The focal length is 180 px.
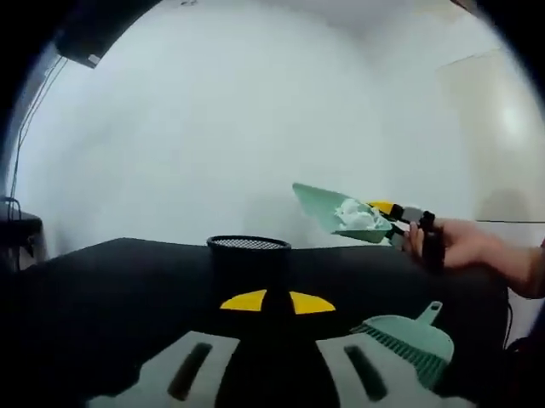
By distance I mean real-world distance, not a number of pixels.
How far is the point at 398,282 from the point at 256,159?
0.601 m

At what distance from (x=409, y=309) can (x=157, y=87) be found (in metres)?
1.013

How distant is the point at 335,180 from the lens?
0.775 m

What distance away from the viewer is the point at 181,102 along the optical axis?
1.778ft

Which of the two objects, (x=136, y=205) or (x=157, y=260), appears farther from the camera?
(x=136, y=205)

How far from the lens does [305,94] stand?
0.719 metres

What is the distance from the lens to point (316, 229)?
748mm

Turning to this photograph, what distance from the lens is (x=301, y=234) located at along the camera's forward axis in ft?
2.380

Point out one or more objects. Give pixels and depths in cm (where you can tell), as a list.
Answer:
- green dustpan (329,211): 26.5 cm
- black table (111,289)
- green broom (409,337)
- black mesh bin (249,255)

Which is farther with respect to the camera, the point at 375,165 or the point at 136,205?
the point at 375,165

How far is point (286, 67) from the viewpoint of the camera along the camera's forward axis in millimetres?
684

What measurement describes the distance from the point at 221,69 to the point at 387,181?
1004 mm

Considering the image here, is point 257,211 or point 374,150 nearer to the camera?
point 257,211

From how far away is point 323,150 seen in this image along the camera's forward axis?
75.0 cm

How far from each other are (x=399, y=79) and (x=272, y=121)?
2.739 ft

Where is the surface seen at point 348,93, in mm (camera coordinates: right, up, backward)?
(392, 656, -805)

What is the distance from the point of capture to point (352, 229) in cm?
23.2

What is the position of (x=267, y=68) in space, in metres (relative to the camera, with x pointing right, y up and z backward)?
(-0.053, 0.663, -0.655)
